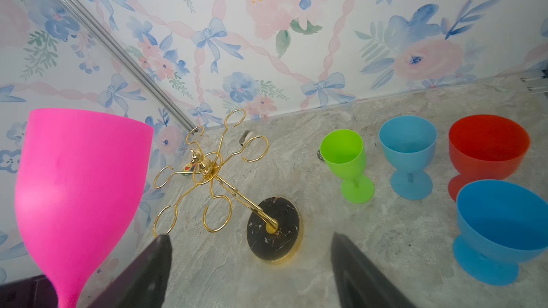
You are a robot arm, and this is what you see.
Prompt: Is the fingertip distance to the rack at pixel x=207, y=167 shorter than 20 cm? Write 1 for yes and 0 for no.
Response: 0

